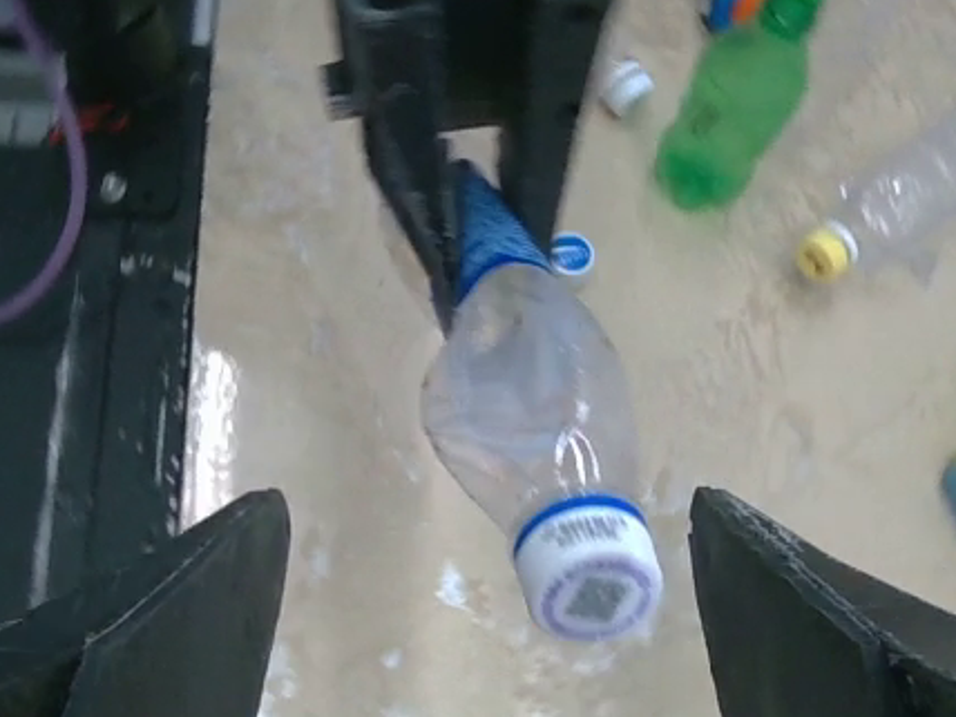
required jaw opening for the white cap at (584,557) - 28 millimeters
the green cap at (794,5) distance to camera - 423 millimeters
the white cap at (584,557) or the bottle at (530,425) in front - the white cap
